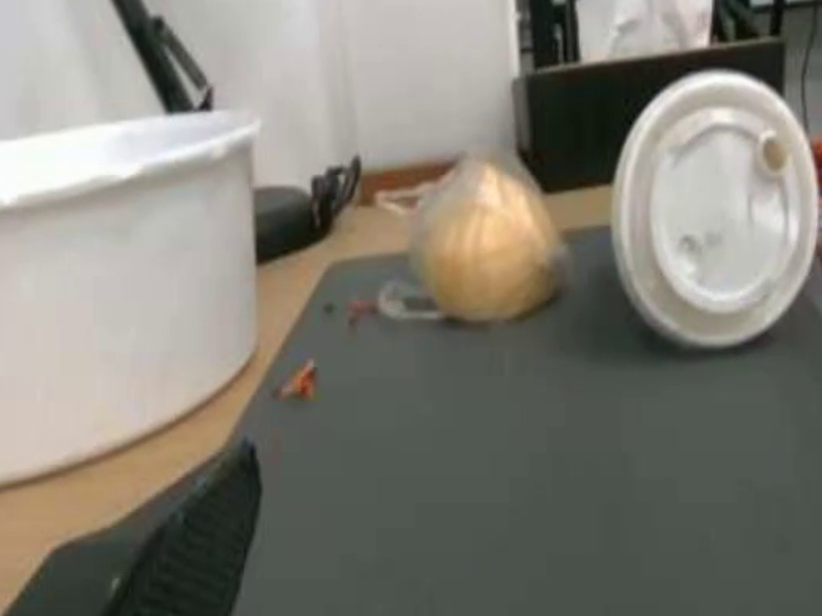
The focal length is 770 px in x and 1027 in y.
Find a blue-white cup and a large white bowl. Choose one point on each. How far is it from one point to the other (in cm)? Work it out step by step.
Blue-white cup: pixel (715, 210), depth ≈ 32.1 cm
Large white bowl: pixel (7, 284), depth ≈ 28.5 cm
Difference across the image ≈ 27.6 cm
Depth difference = 32.1 − 28.5 = 3.6 cm
Straight-line distance = √(difference across the image² + depth difference²) = √(27.6² + 3.6²) = 27.8 cm
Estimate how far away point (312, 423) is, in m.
0.332
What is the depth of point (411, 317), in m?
0.422
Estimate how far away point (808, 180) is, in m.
0.322
